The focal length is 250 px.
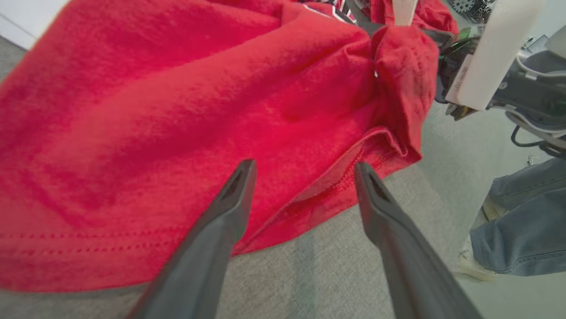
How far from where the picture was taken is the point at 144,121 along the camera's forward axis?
102mm

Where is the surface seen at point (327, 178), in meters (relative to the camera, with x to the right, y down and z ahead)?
(0.026, 0.011, 0.141)

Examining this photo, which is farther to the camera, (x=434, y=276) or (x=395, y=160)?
(x=395, y=160)

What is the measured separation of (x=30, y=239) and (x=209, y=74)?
0.089 metres

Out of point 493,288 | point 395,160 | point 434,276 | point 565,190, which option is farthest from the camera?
point 493,288

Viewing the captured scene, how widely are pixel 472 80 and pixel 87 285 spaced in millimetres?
223

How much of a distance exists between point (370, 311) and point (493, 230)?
629 mm

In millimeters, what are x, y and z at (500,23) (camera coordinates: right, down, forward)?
(123, -77, 127)

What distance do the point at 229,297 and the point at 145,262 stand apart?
35mm

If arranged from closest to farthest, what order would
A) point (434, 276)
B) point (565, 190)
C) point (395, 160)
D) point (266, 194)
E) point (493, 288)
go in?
point (434, 276)
point (266, 194)
point (395, 160)
point (565, 190)
point (493, 288)

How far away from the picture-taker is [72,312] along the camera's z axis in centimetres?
7.9

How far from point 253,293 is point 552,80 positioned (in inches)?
8.62

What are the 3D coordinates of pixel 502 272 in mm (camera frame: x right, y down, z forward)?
(517, 267, 534)

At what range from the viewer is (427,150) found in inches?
8.55

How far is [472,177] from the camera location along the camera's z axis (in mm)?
246

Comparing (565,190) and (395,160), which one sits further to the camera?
(565,190)

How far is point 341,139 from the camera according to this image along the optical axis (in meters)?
0.152

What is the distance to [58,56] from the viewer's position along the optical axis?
0.095 meters

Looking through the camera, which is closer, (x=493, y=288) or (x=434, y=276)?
(x=434, y=276)

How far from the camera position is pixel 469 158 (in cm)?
25.7

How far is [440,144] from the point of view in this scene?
0.765ft

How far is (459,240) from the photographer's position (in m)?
0.199

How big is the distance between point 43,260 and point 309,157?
0.115m
